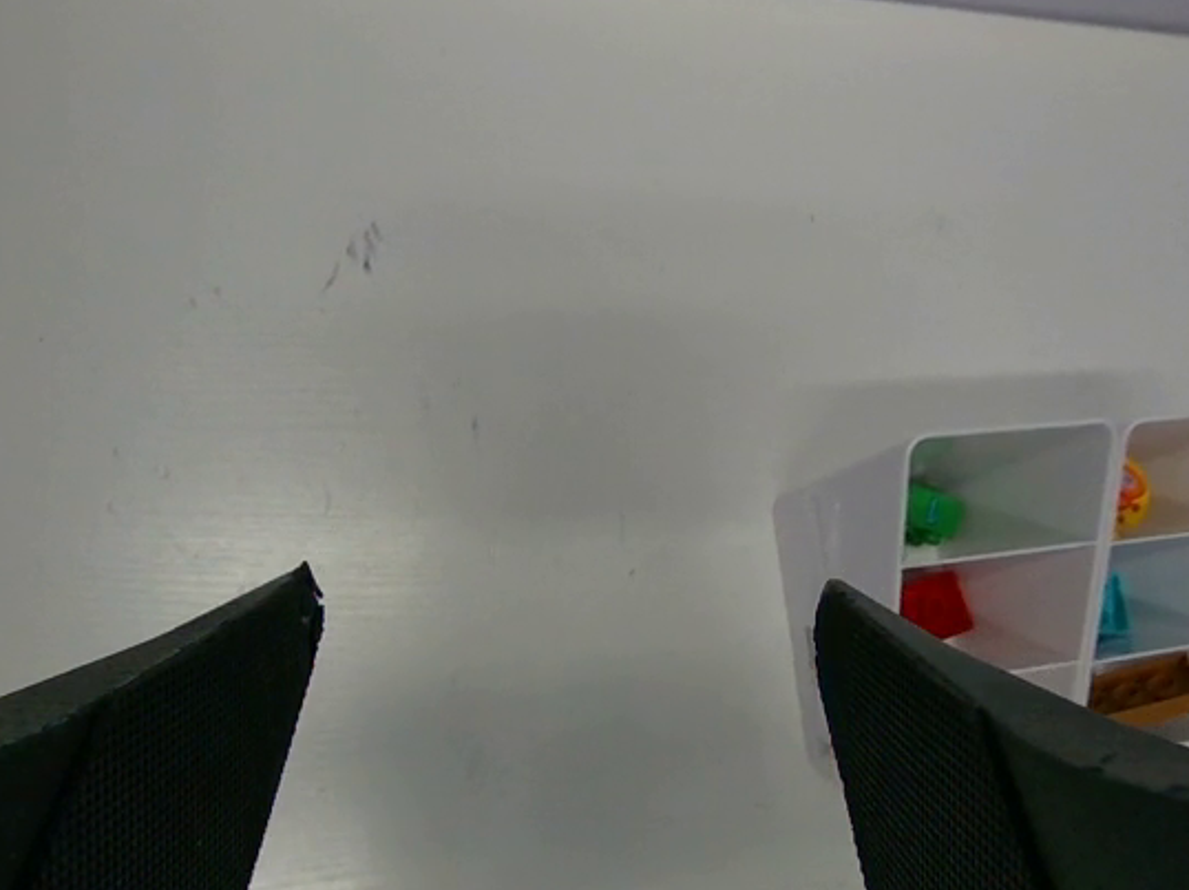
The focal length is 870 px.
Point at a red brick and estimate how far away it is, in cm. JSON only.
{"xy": [935, 601], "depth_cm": 43.6}
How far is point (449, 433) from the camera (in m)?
0.421
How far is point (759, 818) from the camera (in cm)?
42.4
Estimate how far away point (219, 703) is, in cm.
11.2
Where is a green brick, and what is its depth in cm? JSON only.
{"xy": [933, 513], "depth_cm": 42.8}
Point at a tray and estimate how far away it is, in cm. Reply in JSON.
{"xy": [832, 551], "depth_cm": 38.6}
